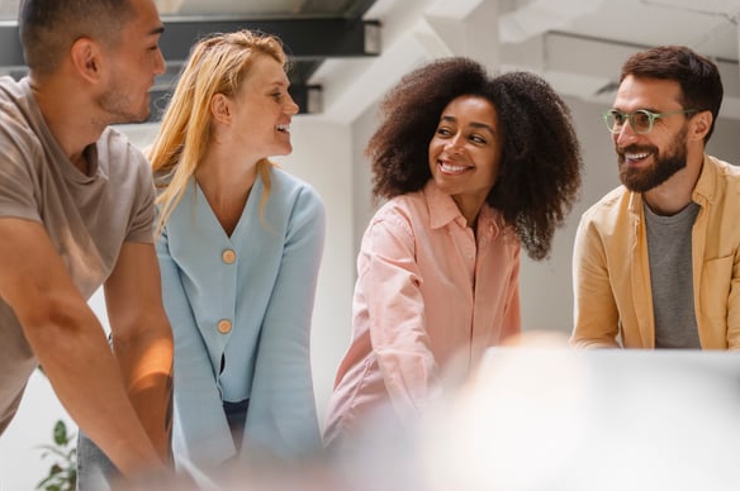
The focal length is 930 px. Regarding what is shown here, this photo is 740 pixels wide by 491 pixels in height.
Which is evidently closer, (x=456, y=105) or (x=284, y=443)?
(x=284, y=443)

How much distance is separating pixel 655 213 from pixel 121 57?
1.48 meters

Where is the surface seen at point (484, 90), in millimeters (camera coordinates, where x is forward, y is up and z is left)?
(2248, 375, -277)

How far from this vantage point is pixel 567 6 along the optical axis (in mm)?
4915

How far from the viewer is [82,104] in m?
1.35

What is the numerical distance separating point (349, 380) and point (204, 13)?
3.92 metres

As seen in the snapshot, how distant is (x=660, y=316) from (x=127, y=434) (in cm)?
154

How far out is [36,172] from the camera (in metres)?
1.26

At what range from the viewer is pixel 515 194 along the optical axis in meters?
2.13

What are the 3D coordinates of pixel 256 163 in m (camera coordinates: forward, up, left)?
(2.06, 0.18, 0.25)

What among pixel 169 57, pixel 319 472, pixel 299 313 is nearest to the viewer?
pixel 319 472

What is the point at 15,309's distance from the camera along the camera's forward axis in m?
1.16

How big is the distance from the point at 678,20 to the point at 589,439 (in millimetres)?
5326

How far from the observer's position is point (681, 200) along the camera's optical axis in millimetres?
2339

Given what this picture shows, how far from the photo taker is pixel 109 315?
1.48 meters

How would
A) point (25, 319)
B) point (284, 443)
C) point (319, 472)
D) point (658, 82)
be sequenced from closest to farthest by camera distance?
point (319, 472)
point (25, 319)
point (284, 443)
point (658, 82)

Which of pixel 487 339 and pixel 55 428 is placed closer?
pixel 487 339

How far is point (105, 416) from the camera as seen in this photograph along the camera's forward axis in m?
1.13

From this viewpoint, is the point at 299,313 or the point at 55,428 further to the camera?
the point at 55,428

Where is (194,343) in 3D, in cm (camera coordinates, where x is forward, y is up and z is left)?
(190, -20, 36)

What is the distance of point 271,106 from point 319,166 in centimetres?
459

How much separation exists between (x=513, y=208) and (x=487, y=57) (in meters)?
2.96

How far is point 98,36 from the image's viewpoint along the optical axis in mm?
1358
